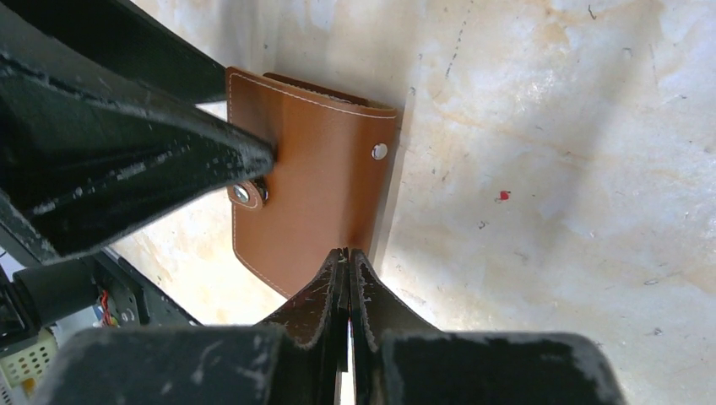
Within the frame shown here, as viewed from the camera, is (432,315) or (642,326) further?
(432,315)

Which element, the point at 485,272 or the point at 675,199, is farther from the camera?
the point at 485,272

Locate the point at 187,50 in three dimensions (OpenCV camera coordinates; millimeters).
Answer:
(-74, -67, 157)

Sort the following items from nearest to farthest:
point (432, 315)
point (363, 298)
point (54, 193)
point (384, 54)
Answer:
point (363, 298) → point (54, 193) → point (384, 54) → point (432, 315)

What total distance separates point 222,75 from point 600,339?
0.612 feet

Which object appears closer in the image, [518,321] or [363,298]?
[363,298]

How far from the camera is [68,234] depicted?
12.0 centimetres

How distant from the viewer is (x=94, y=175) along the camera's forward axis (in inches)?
4.62

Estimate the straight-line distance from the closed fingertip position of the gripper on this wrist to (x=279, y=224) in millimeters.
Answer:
40

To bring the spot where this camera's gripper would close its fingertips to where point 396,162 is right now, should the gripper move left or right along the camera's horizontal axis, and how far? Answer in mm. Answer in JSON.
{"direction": "right", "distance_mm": 19}

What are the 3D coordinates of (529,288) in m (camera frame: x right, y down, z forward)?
(0.062, 0.030, 0.131)

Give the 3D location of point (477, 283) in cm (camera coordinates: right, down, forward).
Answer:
(4.7, 3.1, 14.3)

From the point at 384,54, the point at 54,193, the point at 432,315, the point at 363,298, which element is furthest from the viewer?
the point at 432,315

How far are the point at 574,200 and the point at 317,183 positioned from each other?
0.092 meters

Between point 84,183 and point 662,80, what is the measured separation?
0.561 feet

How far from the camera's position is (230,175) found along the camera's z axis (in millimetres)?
145

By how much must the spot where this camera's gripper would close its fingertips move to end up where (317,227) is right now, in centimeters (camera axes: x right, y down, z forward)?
(-1.4, -1.1, 0.9)

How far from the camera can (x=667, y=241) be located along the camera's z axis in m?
0.103

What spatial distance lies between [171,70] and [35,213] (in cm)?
8.2

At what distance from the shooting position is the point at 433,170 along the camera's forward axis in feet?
0.455

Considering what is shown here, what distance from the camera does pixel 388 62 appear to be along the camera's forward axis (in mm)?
136

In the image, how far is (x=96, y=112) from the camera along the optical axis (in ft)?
0.345

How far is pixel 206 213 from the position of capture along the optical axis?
9.65 inches

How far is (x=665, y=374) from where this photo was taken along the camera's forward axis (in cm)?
11.4

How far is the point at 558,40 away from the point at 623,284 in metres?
0.077

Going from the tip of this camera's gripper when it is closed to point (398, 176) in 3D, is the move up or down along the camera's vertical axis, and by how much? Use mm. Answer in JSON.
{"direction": "up", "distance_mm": 32}

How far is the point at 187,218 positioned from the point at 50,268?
0.749ft
